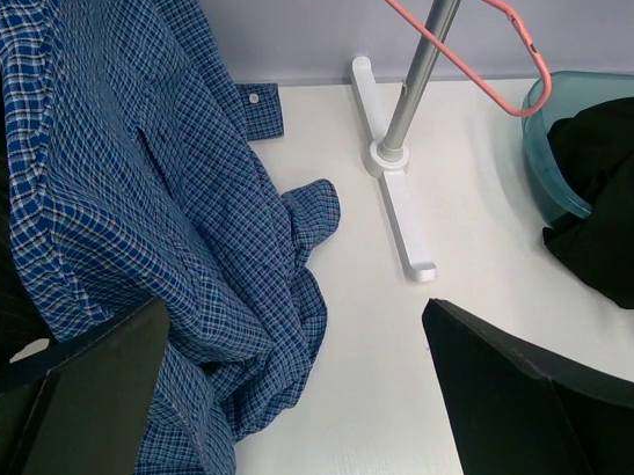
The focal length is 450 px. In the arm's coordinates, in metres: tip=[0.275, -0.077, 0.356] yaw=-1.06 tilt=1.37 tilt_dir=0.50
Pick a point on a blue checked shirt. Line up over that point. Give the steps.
Blue checked shirt: at (143, 195)
Spot straight below the gripper: (271, 438)
Error right in the image ~ -0.089 m
Error up in the image ~ 0.106 m
Image right, in the arm's axes = (cos(yaw), sin(yaw)) = (cos(-1.06), sin(-1.06)) = (0.489, -0.872)
Image up, in the arm's axes = (-sin(yaw), cos(yaw)) = (0.872, 0.489)
Move = error right * image right + error up * image up = -0.089 * (0.489, -0.872) + 0.106 * (0.872, 0.489) = (0.049, 0.129) m
Target = tip + move = (0.275, -0.077) + (0.049, 0.129) = (0.324, 0.052) m
Distance to move = sqrt(0.049**2 + 0.129**2) = 0.138 m
Lined up already (within 0.02 m)? 0.138 >= 0.02, so no
